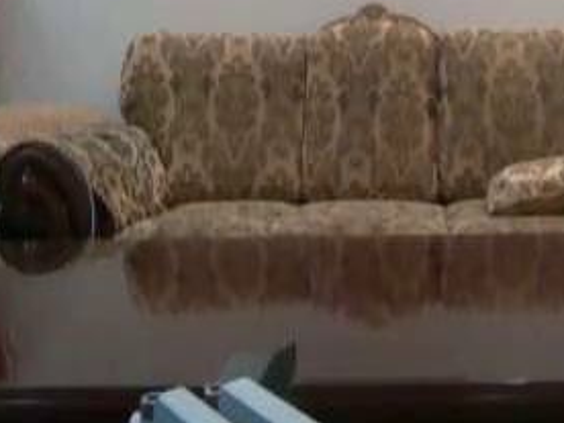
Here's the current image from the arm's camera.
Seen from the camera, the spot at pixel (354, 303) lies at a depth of 1.2m.
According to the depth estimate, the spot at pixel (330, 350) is 1.0m from the camera.
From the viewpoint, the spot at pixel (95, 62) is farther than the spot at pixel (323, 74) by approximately 0.5m.
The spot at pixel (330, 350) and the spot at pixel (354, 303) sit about 0.2m from each other.
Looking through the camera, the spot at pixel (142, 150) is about 2.7m away.
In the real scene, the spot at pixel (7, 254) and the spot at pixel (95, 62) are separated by 1.5m, point to point.
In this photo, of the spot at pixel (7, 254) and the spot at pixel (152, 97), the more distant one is the spot at pixel (152, 97).
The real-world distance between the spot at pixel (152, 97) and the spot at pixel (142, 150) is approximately 0.2m.
